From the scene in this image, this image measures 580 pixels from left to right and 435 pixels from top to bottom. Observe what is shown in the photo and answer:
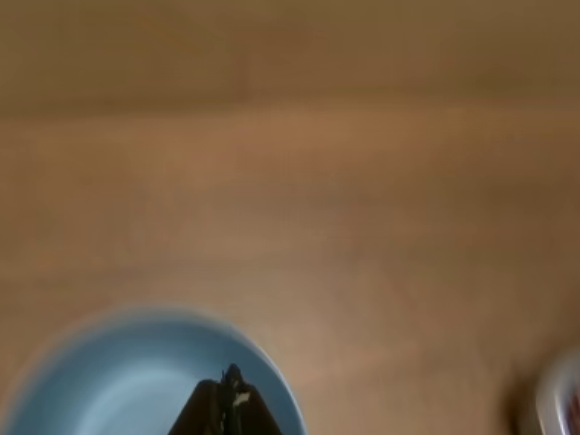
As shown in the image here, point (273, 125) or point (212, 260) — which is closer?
point (212, 260)

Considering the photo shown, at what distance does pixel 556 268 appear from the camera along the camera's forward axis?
0.462m

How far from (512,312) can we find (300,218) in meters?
0.194

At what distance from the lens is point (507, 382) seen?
40.8cm

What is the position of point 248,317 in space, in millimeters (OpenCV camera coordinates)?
(-34, 80, 393)

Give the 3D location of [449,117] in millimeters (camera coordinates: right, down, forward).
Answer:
(157, -99, 516)

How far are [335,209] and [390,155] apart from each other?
8.2cm

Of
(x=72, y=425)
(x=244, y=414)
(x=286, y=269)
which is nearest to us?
(x=244, y=414)

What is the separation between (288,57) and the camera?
44.6 centimetres

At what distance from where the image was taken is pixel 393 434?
37.4 cm

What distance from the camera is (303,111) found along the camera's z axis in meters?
0.489

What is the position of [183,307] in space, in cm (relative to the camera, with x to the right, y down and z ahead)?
(-8.5, 7.2, 38.6)

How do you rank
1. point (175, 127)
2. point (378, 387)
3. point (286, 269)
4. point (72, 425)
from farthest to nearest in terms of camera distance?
point (175, 127) > point (286, 269) > point (378, 387) > point (72, 425)

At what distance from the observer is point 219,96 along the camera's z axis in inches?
18.70

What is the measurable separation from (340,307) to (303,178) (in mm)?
122

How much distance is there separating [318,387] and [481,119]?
1.042 ft

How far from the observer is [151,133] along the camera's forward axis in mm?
450

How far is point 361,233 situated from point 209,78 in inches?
7.72

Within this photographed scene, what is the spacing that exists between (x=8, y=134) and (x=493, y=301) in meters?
0.451

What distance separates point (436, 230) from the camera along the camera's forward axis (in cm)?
45.8

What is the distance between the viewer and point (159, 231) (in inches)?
16.15

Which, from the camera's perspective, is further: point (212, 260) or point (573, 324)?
point (573, 324)

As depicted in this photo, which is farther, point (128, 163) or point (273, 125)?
point (273, 125)
